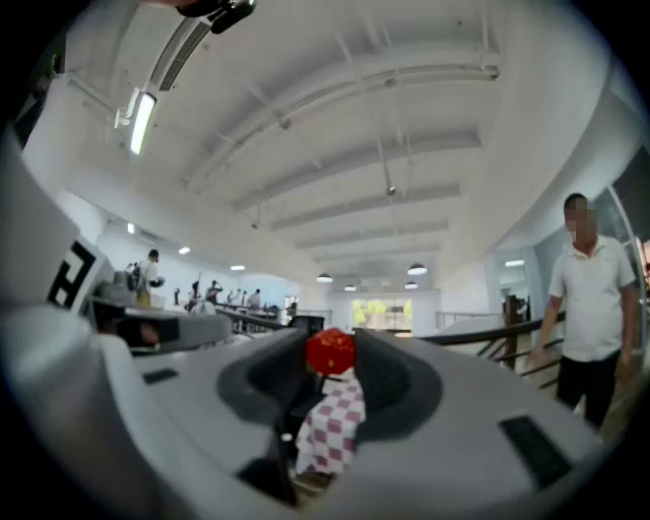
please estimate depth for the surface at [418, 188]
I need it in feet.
10.8 ft
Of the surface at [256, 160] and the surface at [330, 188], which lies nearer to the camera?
the surface at [256, 160]
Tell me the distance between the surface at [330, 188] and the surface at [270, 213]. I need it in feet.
7.4 ft
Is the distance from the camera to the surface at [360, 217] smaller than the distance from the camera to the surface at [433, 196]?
no
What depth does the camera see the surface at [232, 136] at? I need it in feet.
6.3 ft
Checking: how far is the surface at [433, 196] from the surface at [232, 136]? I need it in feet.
14.8 ft
